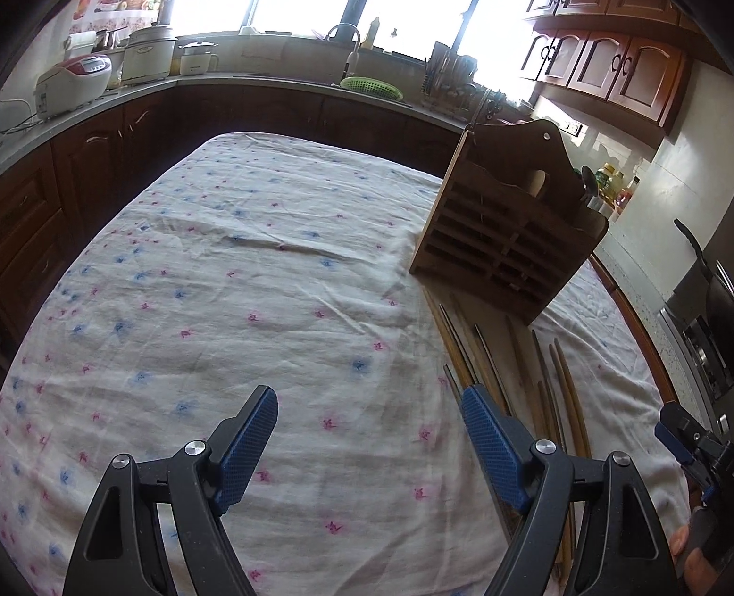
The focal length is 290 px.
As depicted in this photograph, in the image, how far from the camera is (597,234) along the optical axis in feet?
0.678

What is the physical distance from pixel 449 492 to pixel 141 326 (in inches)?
9.20

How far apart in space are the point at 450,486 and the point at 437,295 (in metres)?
0.175

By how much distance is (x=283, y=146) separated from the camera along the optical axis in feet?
1.468

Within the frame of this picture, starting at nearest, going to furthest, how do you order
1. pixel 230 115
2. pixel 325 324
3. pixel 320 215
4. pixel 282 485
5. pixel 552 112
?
pixel 282 485, pixel 325 324, pixel 320 215, pixel 230 115, pixel 552 112

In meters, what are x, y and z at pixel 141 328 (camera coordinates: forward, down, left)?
(0.162, 0.020, 0.159)

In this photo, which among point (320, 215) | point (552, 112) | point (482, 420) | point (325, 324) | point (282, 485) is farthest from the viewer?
point (552, 112)

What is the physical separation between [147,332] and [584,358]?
441mm

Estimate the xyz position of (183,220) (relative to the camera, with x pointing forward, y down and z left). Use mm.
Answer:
(250, -79, 185)

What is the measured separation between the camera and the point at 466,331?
0.253 m

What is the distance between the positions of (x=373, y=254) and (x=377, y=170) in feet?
0.795

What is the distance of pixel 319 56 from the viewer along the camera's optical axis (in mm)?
1140

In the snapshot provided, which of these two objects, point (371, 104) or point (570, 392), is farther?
point (371, 104)

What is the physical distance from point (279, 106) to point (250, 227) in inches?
44.58

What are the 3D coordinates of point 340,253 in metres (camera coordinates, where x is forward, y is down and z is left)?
(0.278, -0.042, 0.025)

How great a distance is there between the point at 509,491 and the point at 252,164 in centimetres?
45.4

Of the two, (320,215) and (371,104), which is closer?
(320,215)

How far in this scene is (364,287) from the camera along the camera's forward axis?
25.5 cm

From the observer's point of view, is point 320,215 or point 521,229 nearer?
point 521,229

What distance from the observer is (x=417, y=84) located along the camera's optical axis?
133.3 cm

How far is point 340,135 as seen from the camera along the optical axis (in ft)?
3.837

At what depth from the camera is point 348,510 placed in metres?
0.129

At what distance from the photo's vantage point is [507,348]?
0.256 metres
